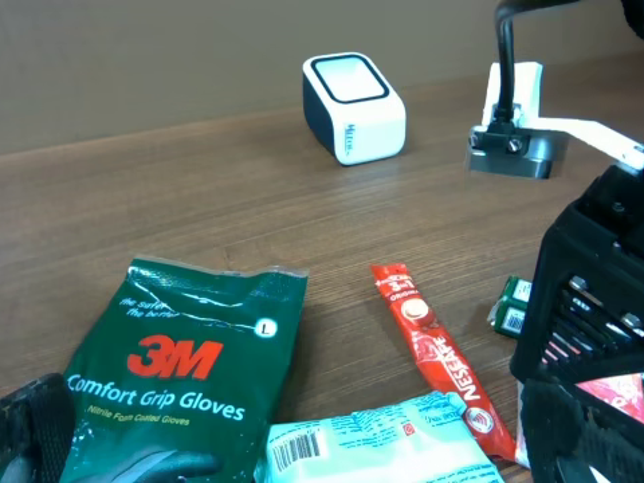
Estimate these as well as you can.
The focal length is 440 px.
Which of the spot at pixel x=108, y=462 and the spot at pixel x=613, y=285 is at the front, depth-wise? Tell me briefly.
The spot at pixel x=613, y=285.
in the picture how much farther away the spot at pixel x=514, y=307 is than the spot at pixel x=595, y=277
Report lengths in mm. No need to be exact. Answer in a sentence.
The gap is 123 mm.
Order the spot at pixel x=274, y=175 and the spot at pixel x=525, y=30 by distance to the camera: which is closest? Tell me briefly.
Looks like the spot at pixel x=274, y=175.
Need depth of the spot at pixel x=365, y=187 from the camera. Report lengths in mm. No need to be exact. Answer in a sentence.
It's about 455 mm away.
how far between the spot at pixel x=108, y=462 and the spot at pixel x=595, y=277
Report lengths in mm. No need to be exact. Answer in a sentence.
That's roughly 232 mm.
